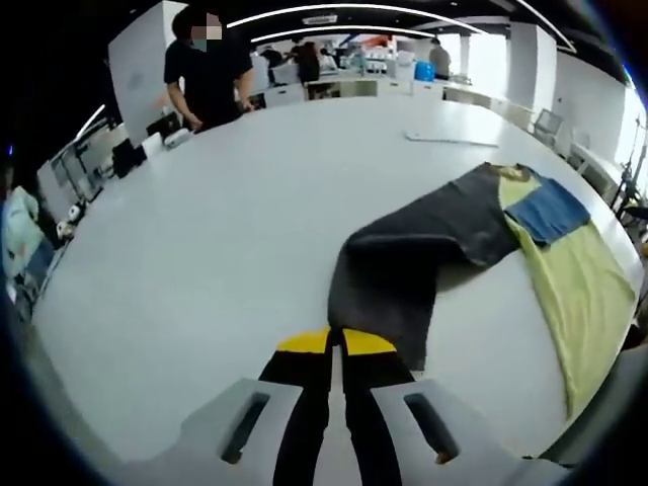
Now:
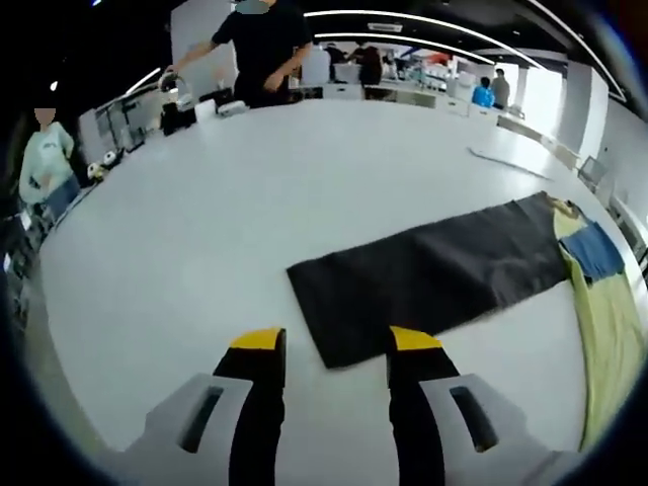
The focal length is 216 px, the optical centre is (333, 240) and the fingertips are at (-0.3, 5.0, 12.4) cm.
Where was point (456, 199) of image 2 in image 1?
[397, 188]
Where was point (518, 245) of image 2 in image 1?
[456, 228]
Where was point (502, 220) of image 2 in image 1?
[438, 205]
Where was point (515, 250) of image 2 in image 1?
[454, 234]
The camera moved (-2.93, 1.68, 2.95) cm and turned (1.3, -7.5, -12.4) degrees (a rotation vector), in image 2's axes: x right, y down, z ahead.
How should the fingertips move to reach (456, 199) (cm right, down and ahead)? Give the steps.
Match in image 1: (397, 188)
Lens distortion: too large to triangulate
Estimated depth ≈ 24.5 cm
Right of the camera ≈ 15.9 cm
Down from the camera ≈ -5.3 cm
Offset = (right, down, depth) - fingertips = (15.9, -5.3, 24.5) - (-0.3, 5.0, 12.4) = (16.2, -10.3, 12.1) cm
Would the fingertips close on that exact spot? no
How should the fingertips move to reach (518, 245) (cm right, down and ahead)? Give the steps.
Match in image 1: (456, 228)
Lens distortion: too large to triangulate
Estimated depth ≈ 15.9 cm
Right of the camera ≈ 18.8 cm
Down from the camera ≈ 0.5 cm
Offset = (right, down, depth) - fingertips = (18.8, 0.5, 15.9) - (-0.3, 5.0, 12.4) = (19.1, -4.5, 3.5) cm
Would the fingertips close on that exact spot? no
